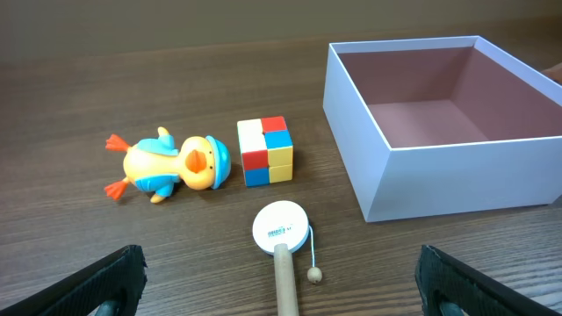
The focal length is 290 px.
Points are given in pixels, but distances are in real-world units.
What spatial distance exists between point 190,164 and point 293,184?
106 millimetres

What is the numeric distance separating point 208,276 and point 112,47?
20.18 inches

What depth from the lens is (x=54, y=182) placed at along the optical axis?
309mm

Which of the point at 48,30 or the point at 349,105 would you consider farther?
the point at 48,30

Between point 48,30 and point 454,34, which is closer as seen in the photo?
point 48,30

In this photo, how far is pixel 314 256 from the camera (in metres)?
0.24

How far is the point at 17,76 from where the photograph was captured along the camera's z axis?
0.48 m

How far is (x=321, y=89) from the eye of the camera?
17.15 inches

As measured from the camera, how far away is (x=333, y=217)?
27.1 cm

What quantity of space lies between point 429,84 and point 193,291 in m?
0.38

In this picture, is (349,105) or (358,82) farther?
(358,82)

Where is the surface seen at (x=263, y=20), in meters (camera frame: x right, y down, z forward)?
(-0.035, -0.272, 0.558)

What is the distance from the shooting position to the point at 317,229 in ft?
0.86

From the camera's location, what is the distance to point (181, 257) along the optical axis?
24.4 cm

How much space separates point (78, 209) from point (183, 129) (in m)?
0.15

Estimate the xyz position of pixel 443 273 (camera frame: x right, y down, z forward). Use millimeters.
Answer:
(46, 32, 79)

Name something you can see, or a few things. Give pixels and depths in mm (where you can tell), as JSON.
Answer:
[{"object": "yellow duck toy", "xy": [167, 165], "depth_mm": 269}, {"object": "string", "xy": [313, 251]}, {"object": "wooden stick", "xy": [281, 233], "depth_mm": 243}, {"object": "colour cube", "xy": [266, 151], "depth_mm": 268}]

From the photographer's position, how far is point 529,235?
253mm
